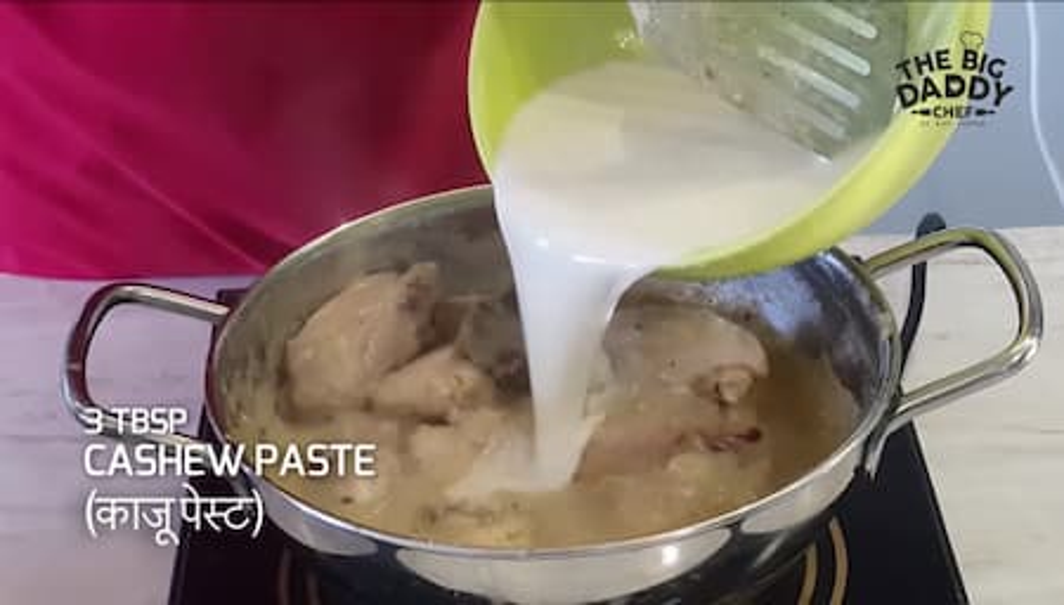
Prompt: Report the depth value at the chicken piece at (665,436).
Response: 105.2 cm

